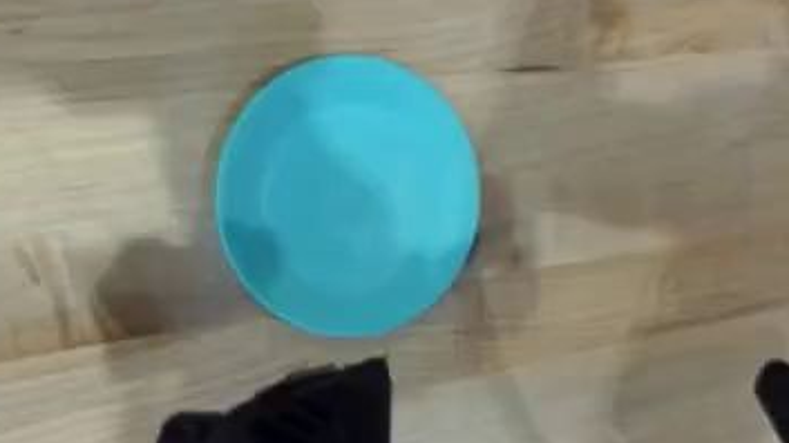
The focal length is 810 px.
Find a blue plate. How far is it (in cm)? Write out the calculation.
Position in the image: (345, 193)
Edge pixels: (347, 57), (347, 336)
Size in the image = 336 - 57 = 279 px
True size: about 11.4 cm
Depth = focal length * true size / size in the image = 810 * 11.4 / 279 = 33.1 cm
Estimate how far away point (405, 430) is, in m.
0.37
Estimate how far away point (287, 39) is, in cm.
32.3
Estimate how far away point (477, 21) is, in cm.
35.0
